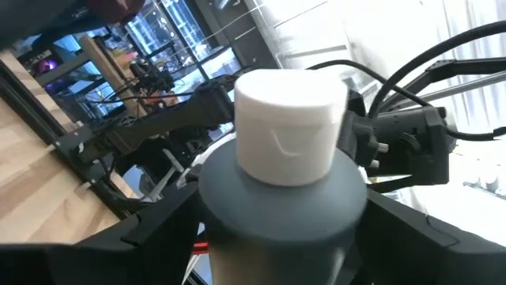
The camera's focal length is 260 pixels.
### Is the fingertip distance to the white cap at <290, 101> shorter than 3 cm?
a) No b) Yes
a

